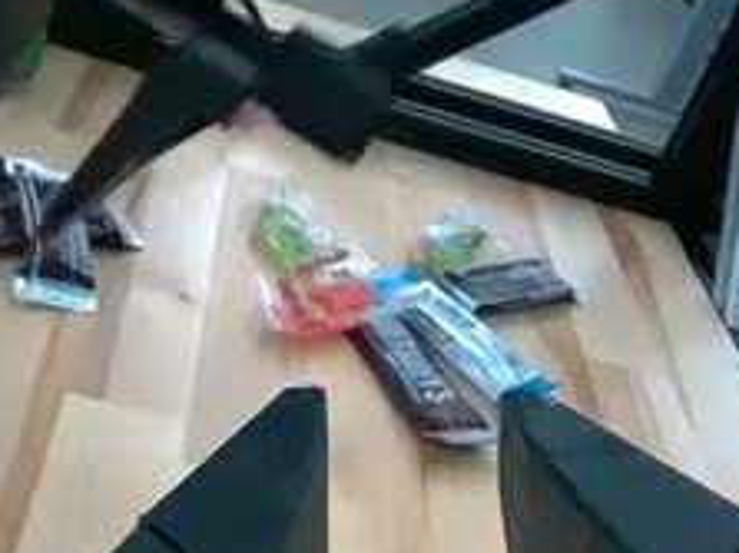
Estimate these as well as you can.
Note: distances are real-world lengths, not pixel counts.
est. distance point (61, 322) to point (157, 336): 37 mm.
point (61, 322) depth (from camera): 395 mm.
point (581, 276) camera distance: 569 mm.
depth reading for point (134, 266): 442 mm.
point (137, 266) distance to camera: 442 mm.
